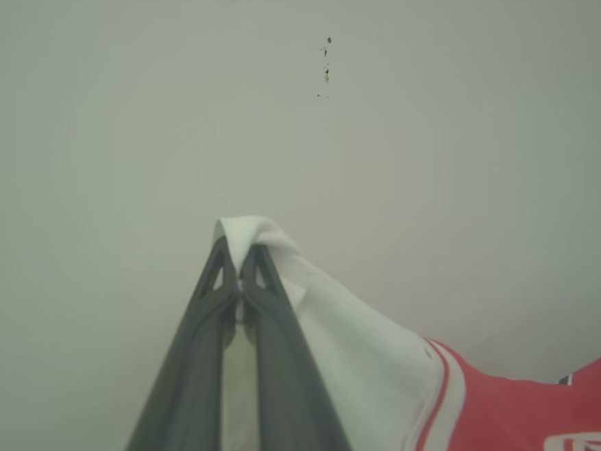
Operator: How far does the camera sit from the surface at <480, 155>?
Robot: Around 14.1 in.
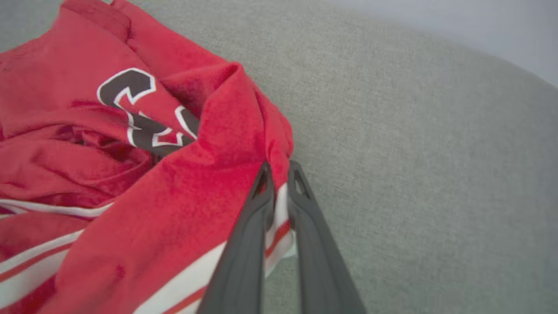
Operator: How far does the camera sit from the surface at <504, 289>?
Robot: Around 5.8 in.
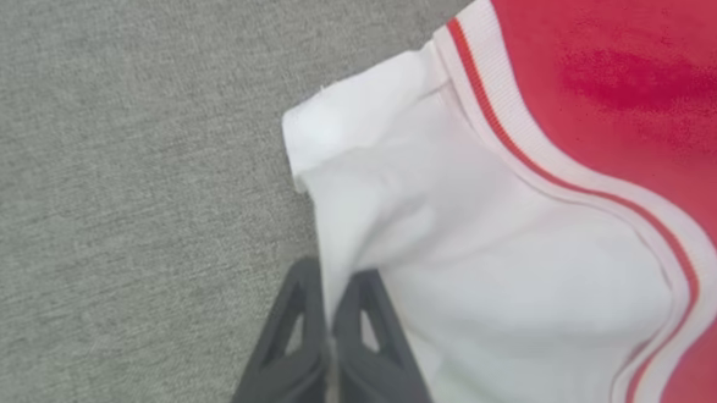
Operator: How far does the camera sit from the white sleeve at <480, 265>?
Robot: Around 5.7 in.
